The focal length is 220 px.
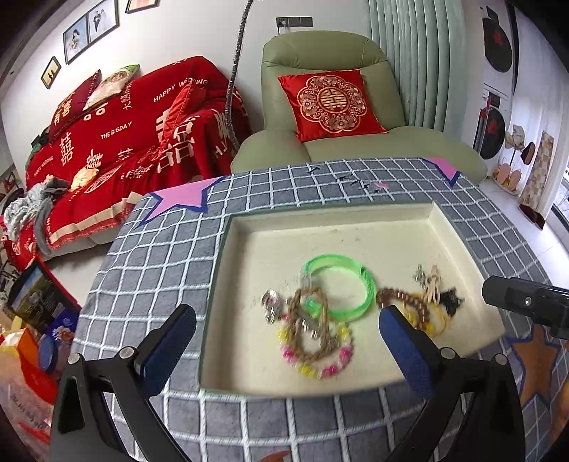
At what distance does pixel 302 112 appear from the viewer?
2.679 ft

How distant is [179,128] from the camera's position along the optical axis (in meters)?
0.652

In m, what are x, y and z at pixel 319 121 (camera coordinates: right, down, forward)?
(0.137, -0.510, 0.814)

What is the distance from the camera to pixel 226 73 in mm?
1127

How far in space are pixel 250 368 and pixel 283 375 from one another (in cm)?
3.1

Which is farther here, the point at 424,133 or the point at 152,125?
the point at 152,125

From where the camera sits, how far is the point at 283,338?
0.183 meters

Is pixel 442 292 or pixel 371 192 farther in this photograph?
pixel 371 192

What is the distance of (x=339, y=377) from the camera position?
0.156 metres

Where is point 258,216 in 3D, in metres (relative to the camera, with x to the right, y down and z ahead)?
(-0.037, -0.034, 0.279)

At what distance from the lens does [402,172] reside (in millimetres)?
386

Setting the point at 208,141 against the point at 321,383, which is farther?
the point at 208,141

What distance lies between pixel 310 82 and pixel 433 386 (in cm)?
107.2

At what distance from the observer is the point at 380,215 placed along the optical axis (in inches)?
10.90

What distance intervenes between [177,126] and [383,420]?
3.060ft

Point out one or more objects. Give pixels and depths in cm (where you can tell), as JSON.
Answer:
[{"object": "green armchair", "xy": [320, 53]}, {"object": "cream tray", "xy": [320, 231], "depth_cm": 28.2}, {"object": "green bangle", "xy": [341, 284]}, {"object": "grey checked cloth", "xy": [160, 256], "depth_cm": 28.3}, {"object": "red-covered sofa", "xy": [124, 135], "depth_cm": 104.8}, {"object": "pink-and-yellow bead bracelet", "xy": [320, 359]}]

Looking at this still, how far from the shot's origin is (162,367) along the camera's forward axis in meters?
0.068

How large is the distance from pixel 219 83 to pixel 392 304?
58.58 inches
